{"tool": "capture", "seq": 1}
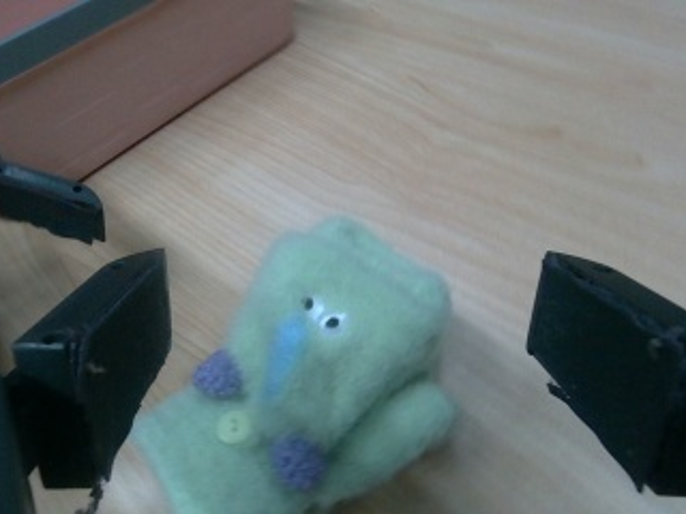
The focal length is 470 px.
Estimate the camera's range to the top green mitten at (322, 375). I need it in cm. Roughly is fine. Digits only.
14
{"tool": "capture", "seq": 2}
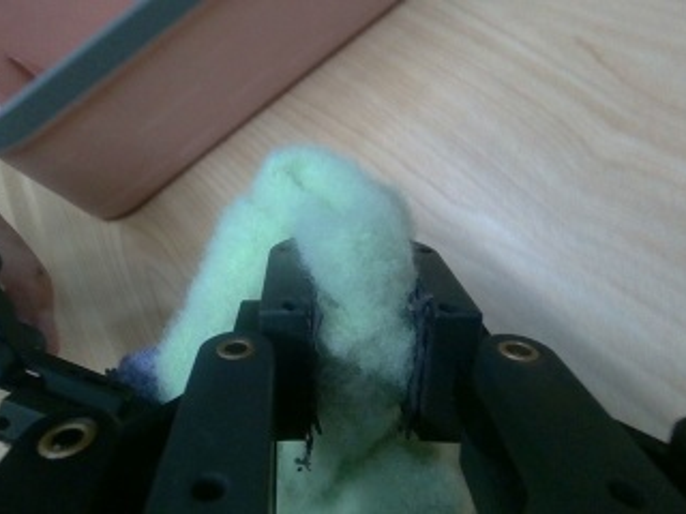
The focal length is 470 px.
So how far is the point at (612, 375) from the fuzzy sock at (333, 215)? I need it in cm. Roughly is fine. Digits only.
12
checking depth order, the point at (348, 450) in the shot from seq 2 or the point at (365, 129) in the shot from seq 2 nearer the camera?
point at (348, 450) in the shot from seq 2
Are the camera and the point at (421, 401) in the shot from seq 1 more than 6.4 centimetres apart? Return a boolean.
True
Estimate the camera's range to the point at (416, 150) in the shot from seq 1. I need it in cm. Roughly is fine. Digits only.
26
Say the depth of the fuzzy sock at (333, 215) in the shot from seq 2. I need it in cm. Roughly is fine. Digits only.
9
